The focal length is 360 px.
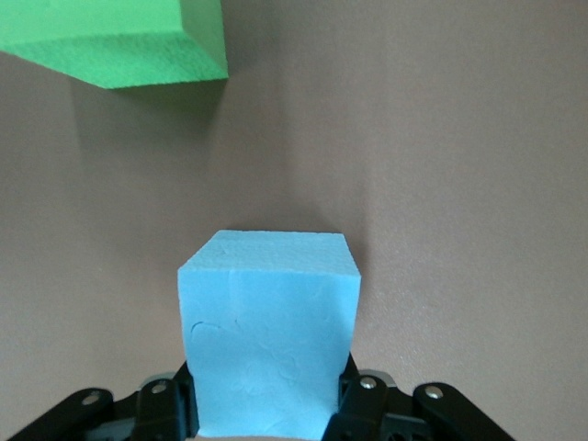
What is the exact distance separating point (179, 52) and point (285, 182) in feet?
0.225

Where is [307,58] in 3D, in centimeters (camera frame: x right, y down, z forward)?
(0.5, -7.2, 15.7)

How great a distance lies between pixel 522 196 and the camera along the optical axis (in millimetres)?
162

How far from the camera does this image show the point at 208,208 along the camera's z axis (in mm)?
169

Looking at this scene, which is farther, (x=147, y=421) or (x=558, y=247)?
(x=558, y=247)

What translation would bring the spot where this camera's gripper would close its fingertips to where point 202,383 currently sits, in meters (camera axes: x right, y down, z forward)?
(-0.020, -0.007, -0.049)

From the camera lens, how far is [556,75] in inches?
6.02

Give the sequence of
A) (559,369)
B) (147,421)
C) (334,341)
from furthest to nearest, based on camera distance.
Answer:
(559,369)
(334,341)
(147,421)

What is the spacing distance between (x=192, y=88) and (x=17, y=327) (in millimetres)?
153

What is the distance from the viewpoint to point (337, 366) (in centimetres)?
11.4

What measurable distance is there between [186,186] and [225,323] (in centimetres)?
8.1

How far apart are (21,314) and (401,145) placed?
0.208 meters

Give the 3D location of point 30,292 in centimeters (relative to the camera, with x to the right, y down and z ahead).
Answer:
(-13.6, 3.6, 18.0)

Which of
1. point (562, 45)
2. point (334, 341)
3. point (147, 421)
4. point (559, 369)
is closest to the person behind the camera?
point (147, 421)

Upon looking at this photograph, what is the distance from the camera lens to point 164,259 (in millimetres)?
174

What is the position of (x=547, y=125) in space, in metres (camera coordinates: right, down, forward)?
(0.111, -0.043, 0.156)

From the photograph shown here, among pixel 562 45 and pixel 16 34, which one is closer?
pixel 16 34

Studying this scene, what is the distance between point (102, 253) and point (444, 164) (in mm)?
169

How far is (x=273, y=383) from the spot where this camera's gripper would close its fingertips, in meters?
0.050

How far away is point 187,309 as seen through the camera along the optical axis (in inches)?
4.31

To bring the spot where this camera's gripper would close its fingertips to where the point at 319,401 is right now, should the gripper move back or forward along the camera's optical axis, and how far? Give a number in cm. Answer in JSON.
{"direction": "back", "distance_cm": 4.7}

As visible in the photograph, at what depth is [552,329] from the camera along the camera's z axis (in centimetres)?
17.2

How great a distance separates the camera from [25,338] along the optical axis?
184mm

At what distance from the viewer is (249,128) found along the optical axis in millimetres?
162

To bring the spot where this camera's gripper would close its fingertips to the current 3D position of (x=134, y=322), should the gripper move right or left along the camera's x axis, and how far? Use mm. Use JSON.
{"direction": "left", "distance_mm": 72}

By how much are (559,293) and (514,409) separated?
0.208 ft
